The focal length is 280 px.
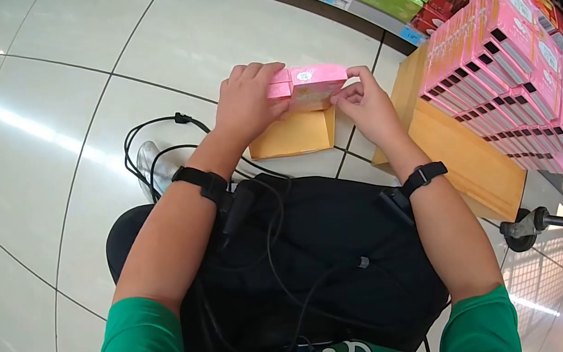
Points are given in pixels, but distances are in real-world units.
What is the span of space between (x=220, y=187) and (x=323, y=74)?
217 mm

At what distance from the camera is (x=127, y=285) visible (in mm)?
268

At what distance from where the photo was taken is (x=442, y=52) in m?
0.40

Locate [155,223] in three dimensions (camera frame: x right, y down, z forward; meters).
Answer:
(-0.149, 0.054, 0.304)

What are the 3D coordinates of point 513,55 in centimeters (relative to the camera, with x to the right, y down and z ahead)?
(29.3, -16.5, 24.0)

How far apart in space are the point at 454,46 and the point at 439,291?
0.41 m

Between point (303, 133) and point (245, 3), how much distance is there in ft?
1.17

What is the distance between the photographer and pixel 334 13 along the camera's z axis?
0.58 m

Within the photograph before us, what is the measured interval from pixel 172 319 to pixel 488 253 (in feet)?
1.32

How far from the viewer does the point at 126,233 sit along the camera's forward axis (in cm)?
36.6

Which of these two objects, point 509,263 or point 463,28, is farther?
point 509,263

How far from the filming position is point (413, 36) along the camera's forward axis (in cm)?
50.1

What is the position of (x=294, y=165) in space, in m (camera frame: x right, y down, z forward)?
(0.026, -0.021, 0.568)

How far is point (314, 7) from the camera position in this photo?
58.0cm

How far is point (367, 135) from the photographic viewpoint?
40.5cm

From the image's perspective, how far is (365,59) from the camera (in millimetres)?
607

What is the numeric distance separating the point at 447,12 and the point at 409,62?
0.537ft

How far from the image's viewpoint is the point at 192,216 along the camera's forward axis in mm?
315

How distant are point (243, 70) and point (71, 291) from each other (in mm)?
721
